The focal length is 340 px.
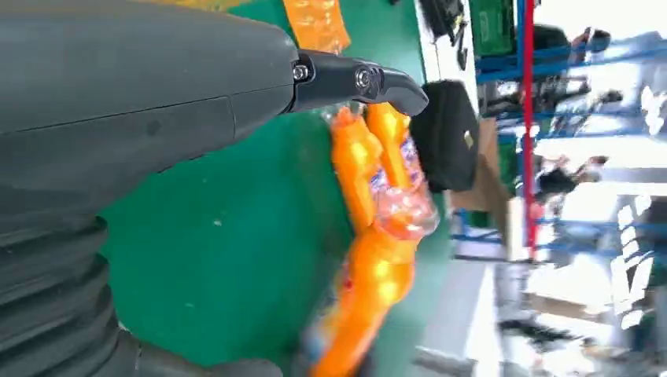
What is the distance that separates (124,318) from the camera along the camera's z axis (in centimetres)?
27.5

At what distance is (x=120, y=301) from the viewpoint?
27.2cm

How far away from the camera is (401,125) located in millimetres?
576
